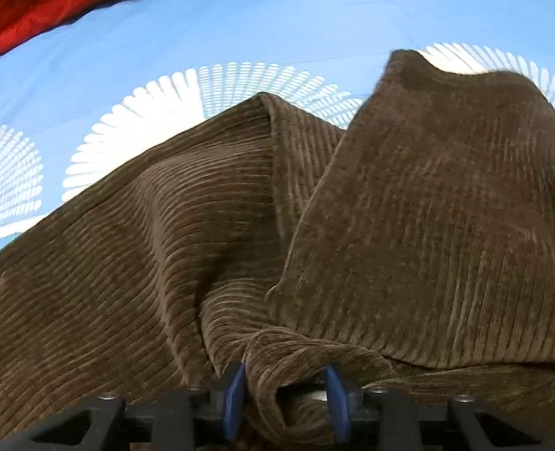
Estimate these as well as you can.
**What's the extra depth of the point at (253, 14) beyond the point at (372, 325)?
(1) 63.4cm
(2) 28.9cm**
2

**Compare the depth of the point at (218, 79) and the point at (43, 207); which is closer to the camera?
(1) the point at (43, 207)
(2) the point at (218, 79)**
1

**For this image, determine the depth of the point at (73, 267).
(1) 20.2cm
(2) 31.2cm**
1

**how far away is the point at (541, 49) from the camera in this shot
(1) 21.3cm
(2) 40.1cm
(3) 11.3cm**
2

**What's the distance between the point at (265, 70) and the point at (43, 207)?
(1) 53.8cm
(2) 16.5cm
(3) 24.5cm
(4) 36.3cm**
3

**what is distance between the point at (372, 325) and the point at (73, 267)
(1) 16.5cm
(2) 9.7cm
(3) 27.9cm**
1

**Estimate the camera's range to the point at (265, 70).
(1) 66.4cm
(2) 20.9cm
(3) 37.2cm
(4) 11.7cm**
3

